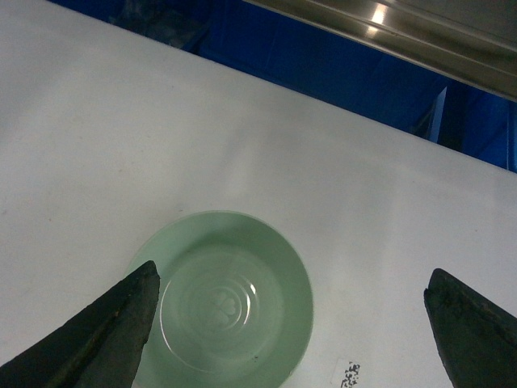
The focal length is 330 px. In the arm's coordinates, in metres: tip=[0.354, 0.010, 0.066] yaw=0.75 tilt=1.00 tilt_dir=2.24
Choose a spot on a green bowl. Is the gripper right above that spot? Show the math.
Green bowl: at (232, 323)
Going straight down, the gripper lands at: (251, 328)
Error right in the picture ≈ -0.013 m
Error up in the picture ≈ 0.002 m
Picture right, in the arm's axes = (cos(yaw), sin(yaw)) = (cos(0.75), sin(0.75)) = (0.732, 0.682)
Picture up, in the arm's axes = (-sin(yaw), cos(yaw)) = (-0.682, 0.732)
Move = error right × picture right + error up × picture up = -0.013 × (0.732, 0.682) + 0.002 × (-0.682, 0.732) = (-0.011, -0.007) m
New position = tip + move = (0.354, 0.010) + (-0.011, -0.007) = (0.343, 0.003) m
Length of the move = √((-0.011)² + (-0.007)²) = 0.013 m
Lined up (within 0.02 m)? 0.013 < 0.02, so yes
